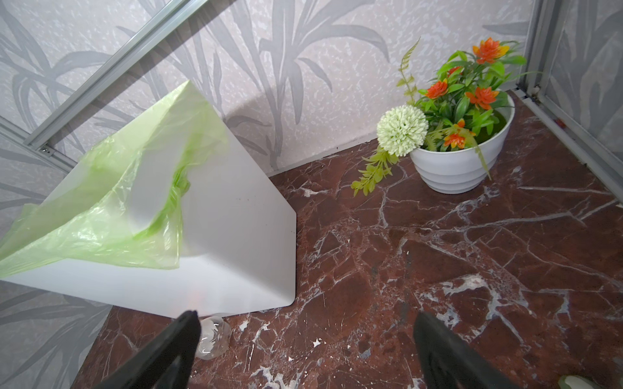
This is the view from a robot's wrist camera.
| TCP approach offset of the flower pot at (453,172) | 226 mm |
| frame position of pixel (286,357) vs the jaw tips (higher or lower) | lower |
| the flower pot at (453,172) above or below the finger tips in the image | above |
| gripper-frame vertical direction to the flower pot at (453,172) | down |
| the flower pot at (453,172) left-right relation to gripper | right |
